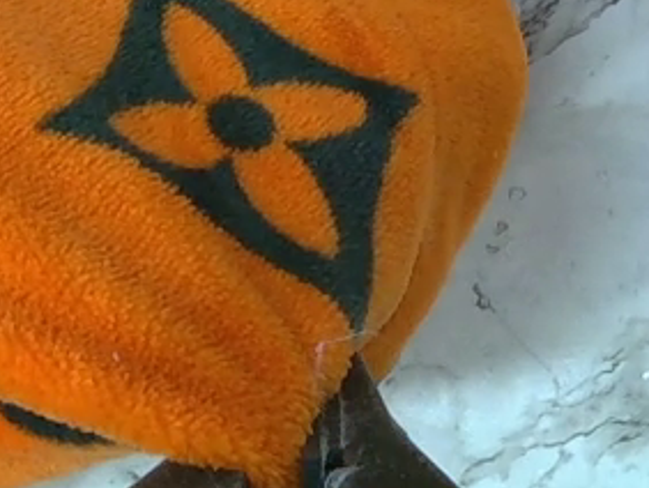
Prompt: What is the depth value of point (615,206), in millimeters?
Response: 271 millimeters

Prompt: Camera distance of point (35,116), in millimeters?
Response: 119 millimeters

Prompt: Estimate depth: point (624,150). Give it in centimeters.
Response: 27.0 centimeters

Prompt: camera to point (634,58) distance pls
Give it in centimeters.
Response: 26.8 centimeters

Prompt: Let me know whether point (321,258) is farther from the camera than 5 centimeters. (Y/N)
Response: Y

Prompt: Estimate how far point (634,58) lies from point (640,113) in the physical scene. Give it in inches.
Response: 0.7 inches

